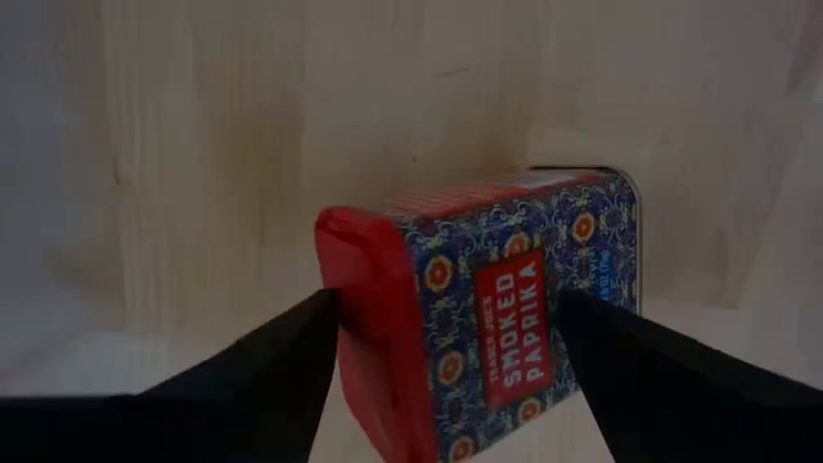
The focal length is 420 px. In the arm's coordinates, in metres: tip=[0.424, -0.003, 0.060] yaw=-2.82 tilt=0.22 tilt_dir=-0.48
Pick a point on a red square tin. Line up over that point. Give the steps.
Red square tin: at (502, 323)
Going straight down, the gripper lands at: (452, 307)
Offset right in the picture ~ 0.012 m
Offset up in the picture ~ -0.001 m
Picture right, in the arm's axes = (cos(yaw), sin(yaw)) = (cos(-2.82), sin(-2.82)) = (-0.949, -0.316)
Picture up, in the arm's axes = (-sin(yaw), cos(yaw)) = (0.316, -0.949)
Move = offset right * picture right + offset up * picture up = 0.012 * (-0.949, -0.316) + (-0.001) * (0.316, -0.949) = (-0.012, -0.003) m
New position = tip + move = (0.424, -0.003) + (-0.012, -0.003) = (0.412, -0.006) m
Distance to move = sqrt((-0.012)**2 + (-0.003)**2) = 0.012 m
Lined up to begin with (within 0.02 m)? 0.012 < 0.02, so yes
